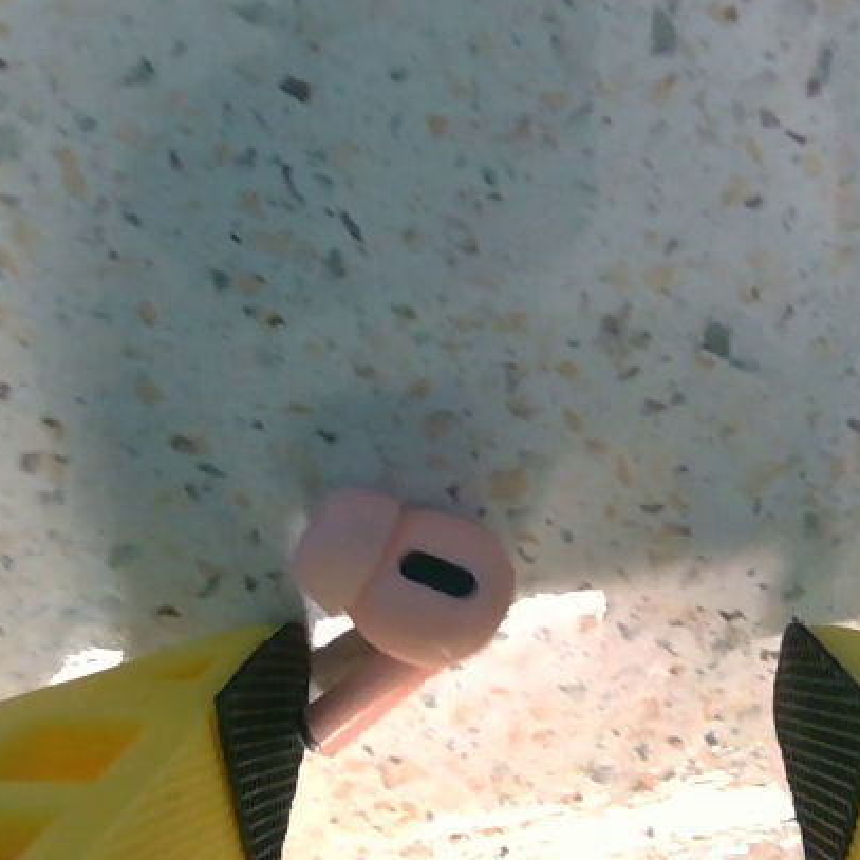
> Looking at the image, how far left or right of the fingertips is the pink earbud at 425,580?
0.5 in left
